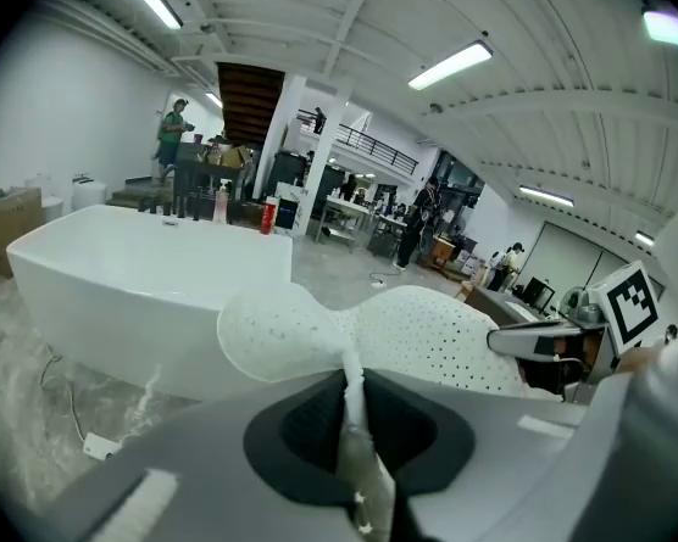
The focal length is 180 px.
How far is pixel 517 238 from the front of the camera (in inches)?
135.76

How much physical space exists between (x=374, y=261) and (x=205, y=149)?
3537mm

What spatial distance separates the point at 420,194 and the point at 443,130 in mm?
1617

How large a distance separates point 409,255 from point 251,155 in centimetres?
365.5

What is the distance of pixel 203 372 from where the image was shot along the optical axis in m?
0.53

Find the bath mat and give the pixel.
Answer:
(395, 331)

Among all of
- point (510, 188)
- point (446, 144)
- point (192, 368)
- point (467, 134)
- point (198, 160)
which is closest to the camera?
point (192, 368)

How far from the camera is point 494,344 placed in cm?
15.2

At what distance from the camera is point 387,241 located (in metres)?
3.92

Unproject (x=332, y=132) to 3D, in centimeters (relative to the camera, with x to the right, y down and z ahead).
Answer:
(-13.9, -226.6, 262.6)

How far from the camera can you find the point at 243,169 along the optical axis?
2.56 m

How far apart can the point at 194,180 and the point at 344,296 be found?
3.08 meters

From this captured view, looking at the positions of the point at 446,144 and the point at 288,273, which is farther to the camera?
the point at 446,144

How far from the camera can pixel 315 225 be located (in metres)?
3.46

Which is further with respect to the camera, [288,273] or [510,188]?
[510,188]

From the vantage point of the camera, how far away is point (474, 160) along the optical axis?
3.17 m

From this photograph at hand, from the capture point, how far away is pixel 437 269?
14.041 ft

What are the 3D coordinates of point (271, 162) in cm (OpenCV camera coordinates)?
(-129.9, -206.1, 316.6)
